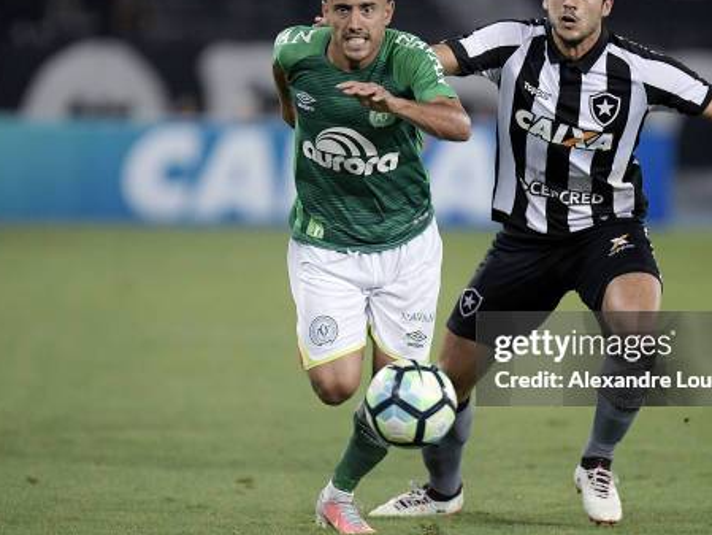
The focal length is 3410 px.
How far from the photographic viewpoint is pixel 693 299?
2862cm

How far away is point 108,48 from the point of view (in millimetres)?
46083

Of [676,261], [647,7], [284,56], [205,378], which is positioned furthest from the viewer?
[647,7]

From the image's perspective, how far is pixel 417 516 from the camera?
1448cm

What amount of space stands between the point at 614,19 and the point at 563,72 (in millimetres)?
35424

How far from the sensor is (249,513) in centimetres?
1426

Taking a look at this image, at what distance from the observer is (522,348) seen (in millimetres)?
15425

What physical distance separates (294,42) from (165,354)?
997 centimetres

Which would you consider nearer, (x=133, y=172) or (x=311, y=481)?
(x=311, y=481)

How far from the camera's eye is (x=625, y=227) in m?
14.6

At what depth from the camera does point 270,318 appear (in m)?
27.7

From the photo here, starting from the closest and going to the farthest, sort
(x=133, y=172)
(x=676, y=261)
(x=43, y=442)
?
(x=43, y=442), (x=676, y=261), (x=133, y=172)

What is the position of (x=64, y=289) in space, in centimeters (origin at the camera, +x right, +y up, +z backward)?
(-259, -20, -3023)

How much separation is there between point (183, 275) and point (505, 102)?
59.0 feet

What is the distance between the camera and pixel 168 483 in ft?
51.6

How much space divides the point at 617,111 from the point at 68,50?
32.1 m

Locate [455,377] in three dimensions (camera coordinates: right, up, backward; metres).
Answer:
(0.43, -0.47, -14.65)

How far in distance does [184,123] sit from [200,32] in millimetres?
7015

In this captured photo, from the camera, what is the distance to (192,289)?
30626mm

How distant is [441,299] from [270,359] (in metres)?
5.38

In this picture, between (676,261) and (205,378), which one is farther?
(676,261)

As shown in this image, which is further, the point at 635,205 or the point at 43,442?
the point at 43,442

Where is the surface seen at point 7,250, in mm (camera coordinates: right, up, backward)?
(-3707, 185, -36224)
